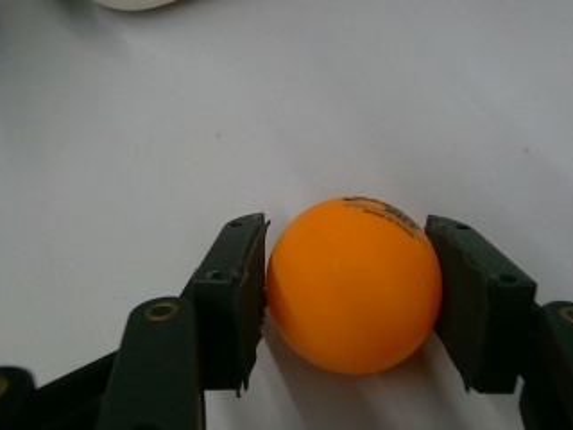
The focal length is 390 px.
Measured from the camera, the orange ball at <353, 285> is 6.7cm away.
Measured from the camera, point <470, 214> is 11.7cm away.
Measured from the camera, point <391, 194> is 12.3cm away.
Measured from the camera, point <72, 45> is 17.2cm away.
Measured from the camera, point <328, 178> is 12.8cm away.
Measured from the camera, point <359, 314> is 6.8cm away.
